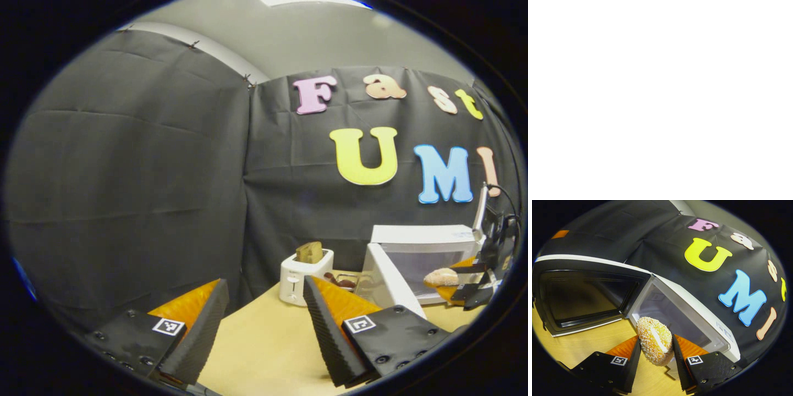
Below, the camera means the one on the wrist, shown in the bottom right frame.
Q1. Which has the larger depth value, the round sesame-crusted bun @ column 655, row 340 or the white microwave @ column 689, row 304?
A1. the white microwave

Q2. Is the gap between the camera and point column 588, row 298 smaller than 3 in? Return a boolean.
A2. false

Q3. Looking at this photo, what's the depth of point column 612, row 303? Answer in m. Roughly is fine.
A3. approx. 0.23 m

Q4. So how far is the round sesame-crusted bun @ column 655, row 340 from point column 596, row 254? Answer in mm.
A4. approx. 1030 mm

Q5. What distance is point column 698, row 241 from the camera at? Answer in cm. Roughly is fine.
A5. approx. 54 cm

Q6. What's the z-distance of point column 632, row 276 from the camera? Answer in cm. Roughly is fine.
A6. approx. 21 cm

